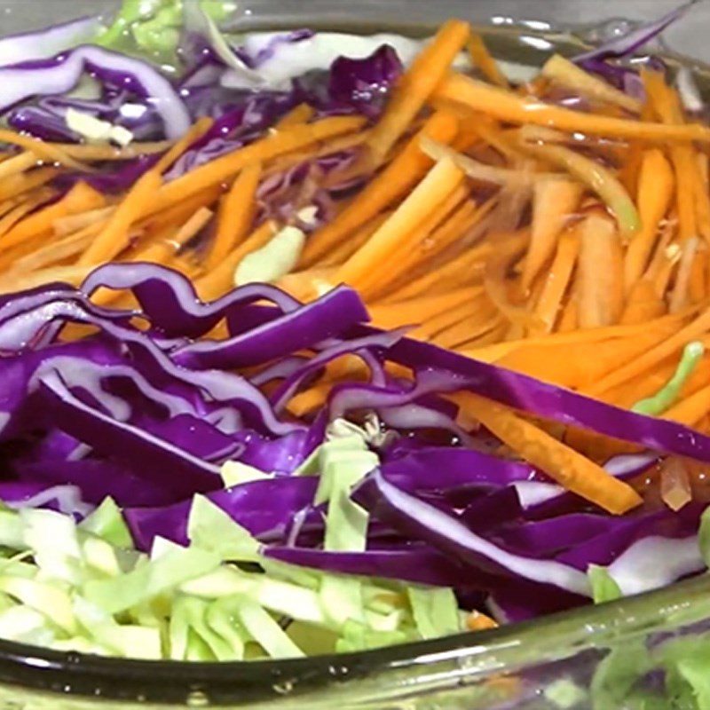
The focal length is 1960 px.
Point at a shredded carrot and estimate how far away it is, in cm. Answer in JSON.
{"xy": [250, 157], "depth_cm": 45.6}
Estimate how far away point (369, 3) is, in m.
0.540
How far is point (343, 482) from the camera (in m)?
0.350
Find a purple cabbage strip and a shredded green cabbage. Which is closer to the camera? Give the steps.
Purple cabbage strip: pixel (461, 538), depth ≈ 34.0 cm
Shredded green cabbage: pixel (673, 383), depth ≈ 37.8 cm
Compare the depths: 34.0 < 37.8
Answer: purple cabbage strip
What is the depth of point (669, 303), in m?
0.411
